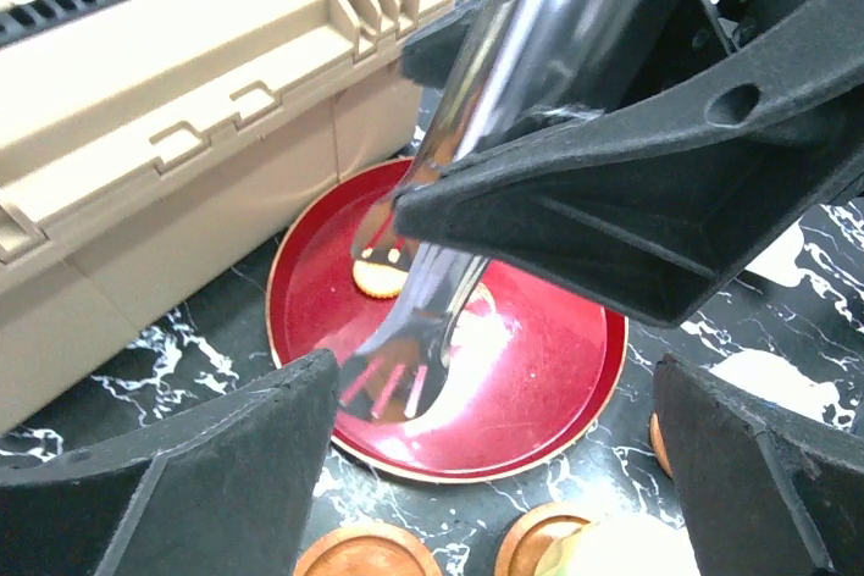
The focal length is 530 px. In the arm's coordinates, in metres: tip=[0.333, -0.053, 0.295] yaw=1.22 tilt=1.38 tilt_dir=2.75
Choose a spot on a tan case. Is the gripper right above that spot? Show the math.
Tan case: pixel (190, 110)
Spot straight below the gripper: (419, 500)
Error right in the image: about -0.149 m
Error up in the image: about 0.166 m
Image right, in the arm's axes = (cos(yaw), sin(yaw)) = (cos(1.22), sin(1.22)) = (0.344, 0.939)
Image up, in the arm's axes = (-sin(yaw), cos(yaw)) = (-0.939, 0.344)
Move = error right * image right + error up * image up = -0.149 * (0.344, 0.939) + 0.166 * (-0.939, 0.344) = (-0.207, -0.083) m
Goal = tip + move = (0.333, -0.053) + (-0.207, -0.083) = (0.126, -0.136) m
Length of the move = sqrt((-0.207)^2 + (-0.083)^2) = 0.223 m
Lined up (within 0.02 m)? 0.223 >= 0.02, so no
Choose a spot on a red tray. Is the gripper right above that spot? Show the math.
Red tray: pixel (540, 342)
Spot straight below the gripper: (419, 500)
Error right in the image: about 0.094 m
Error up in the image: about 0.133 m
Image right, in the arm's axes = (cos(yaw), sin(yaw)) = (cos(1.22), sin(1.22)) = (0.344, 0.939)
Image up, in the arm's axes = (-sin(yaw), cos(yaw)) = (-0.939, 0.344)
Move = error right * image right + error up * image up = 0.094 * (0.344, 0.939) + 0.133 * (-0.939, 0.344) = (-0.093, 0.134) m
Goal = tip + move = (0.333, -0.053) + (-0.093, 0.134) = (0.240, 0.081) m
Length of the move = sqrt((-0.093)^2 + 0.134^2) = 0.163 m
Lined up (within 0.02 m)? 0.163 >= 0.02, so no
